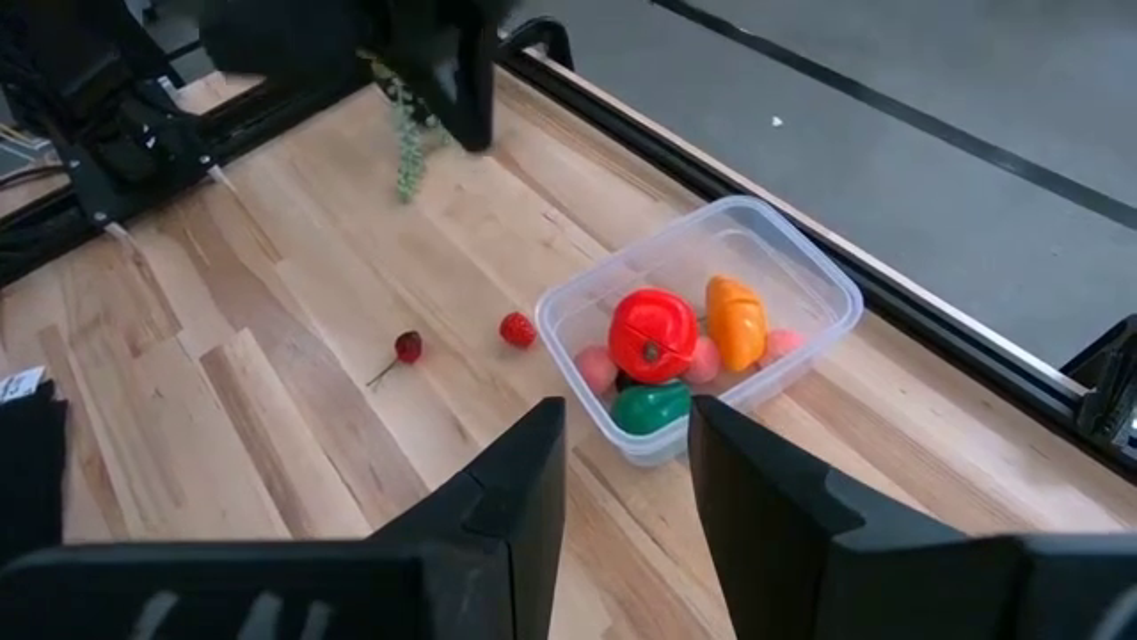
> The red tomato at 652,335: how wide?
54 mm
> Could you estimate how far the red tomato at 652,335 is from the camera?
354 mm
